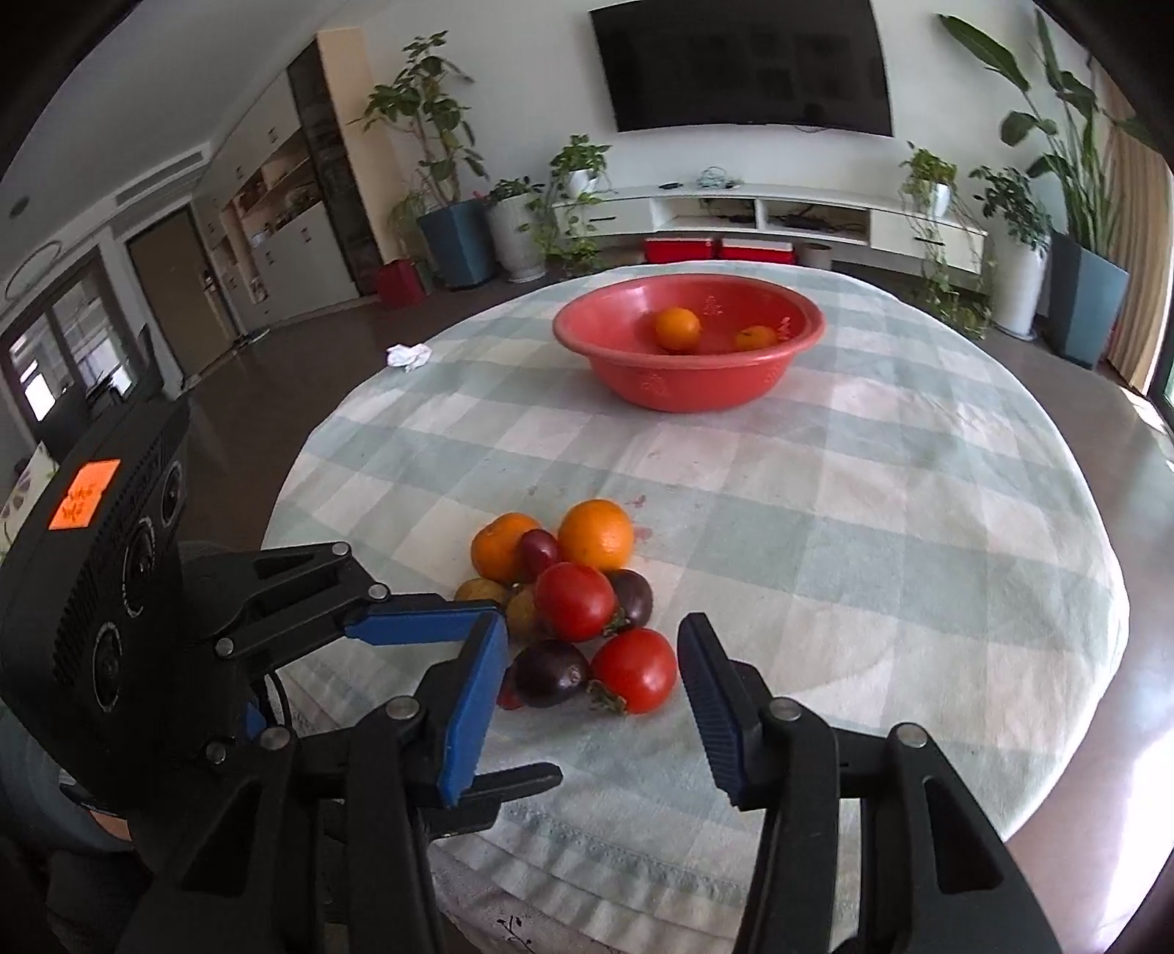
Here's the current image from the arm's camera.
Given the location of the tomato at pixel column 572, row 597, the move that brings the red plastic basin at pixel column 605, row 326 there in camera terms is 0.8 inches to the left, 7.3 inches down and 7.6 inches back.
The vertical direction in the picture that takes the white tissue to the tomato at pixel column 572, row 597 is down.
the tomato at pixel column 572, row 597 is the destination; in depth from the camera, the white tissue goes closer
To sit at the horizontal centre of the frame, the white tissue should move right.
